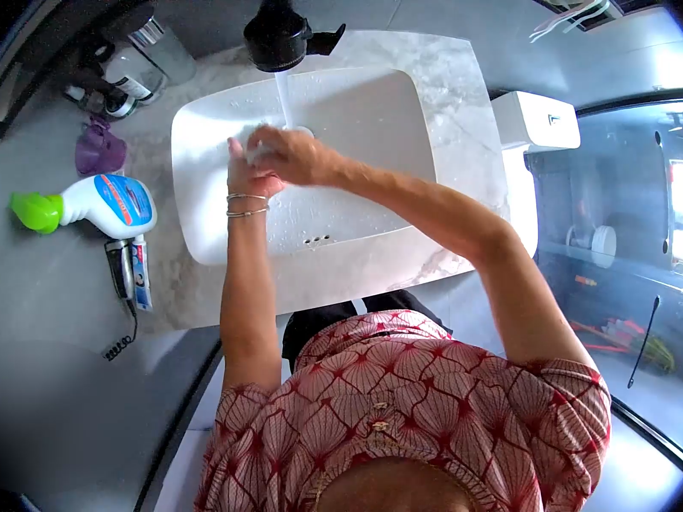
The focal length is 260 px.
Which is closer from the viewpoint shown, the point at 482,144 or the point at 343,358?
the point at 343,358

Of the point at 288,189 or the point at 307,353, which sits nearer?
the point at 307,353

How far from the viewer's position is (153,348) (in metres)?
0.401

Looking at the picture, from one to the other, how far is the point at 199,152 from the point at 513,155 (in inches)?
50.75

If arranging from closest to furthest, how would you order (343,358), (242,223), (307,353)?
(343,358) → (242,223) → (307,353)

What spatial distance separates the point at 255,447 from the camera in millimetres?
158

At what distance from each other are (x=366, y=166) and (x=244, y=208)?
166mm

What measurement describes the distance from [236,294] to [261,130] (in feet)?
0.672

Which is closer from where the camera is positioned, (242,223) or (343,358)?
(343,358)

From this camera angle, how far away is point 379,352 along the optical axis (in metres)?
0.264

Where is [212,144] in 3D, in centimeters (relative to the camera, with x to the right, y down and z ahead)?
(-24.2, -20.9, 42.1)

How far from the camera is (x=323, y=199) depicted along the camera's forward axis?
0.507 m

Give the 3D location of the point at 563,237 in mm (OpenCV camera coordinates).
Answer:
(1704, -138, 1482)

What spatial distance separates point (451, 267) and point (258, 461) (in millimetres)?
429

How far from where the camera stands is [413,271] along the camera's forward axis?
45.0 cm

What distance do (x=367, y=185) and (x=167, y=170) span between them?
0.346m

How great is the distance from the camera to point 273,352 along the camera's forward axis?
31.1cm

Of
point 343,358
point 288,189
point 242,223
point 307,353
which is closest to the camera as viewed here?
point 343,358

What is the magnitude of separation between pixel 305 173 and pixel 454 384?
0.831ft

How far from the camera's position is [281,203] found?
1.652 feet

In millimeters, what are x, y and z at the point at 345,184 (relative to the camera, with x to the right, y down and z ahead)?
(4, -79, 282)

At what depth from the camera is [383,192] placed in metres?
0.278

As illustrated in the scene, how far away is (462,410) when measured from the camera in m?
0.151
